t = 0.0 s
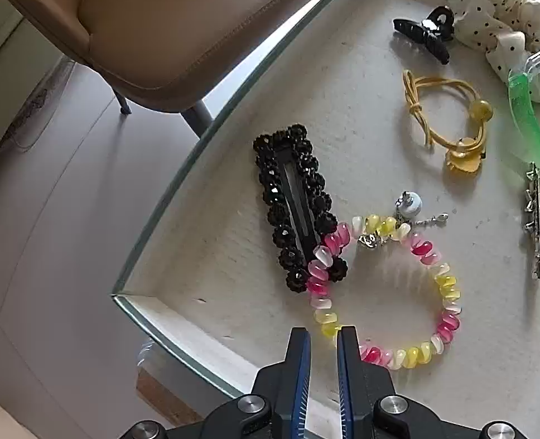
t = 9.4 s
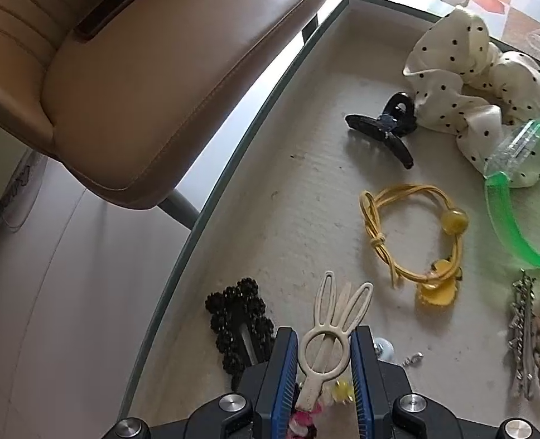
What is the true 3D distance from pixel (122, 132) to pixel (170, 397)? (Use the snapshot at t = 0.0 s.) about 89.0 centimetres
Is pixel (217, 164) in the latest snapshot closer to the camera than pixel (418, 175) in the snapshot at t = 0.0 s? no
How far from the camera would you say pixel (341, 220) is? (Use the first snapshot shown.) about 16.0 centimetres
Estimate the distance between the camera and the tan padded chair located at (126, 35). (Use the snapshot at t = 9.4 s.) about 45.2 centimetres
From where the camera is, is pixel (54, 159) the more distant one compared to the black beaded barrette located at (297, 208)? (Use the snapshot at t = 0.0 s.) yes
